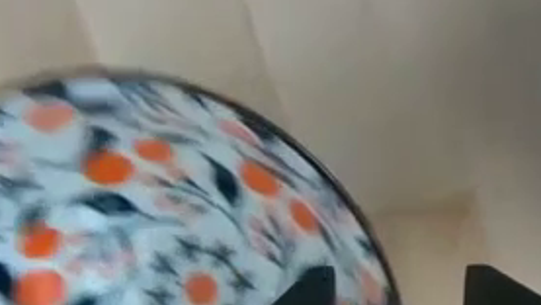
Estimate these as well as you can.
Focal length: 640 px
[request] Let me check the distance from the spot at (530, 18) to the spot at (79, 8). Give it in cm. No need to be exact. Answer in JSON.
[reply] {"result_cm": 12}
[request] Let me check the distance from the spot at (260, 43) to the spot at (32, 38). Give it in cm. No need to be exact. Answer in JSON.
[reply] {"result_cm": 7}
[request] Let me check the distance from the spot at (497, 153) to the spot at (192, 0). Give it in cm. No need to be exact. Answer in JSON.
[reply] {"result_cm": 9}
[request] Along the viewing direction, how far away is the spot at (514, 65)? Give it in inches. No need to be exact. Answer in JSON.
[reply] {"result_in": 6}
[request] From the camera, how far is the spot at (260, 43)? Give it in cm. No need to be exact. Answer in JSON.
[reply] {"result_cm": 18}
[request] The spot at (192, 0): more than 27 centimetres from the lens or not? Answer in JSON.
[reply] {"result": false}
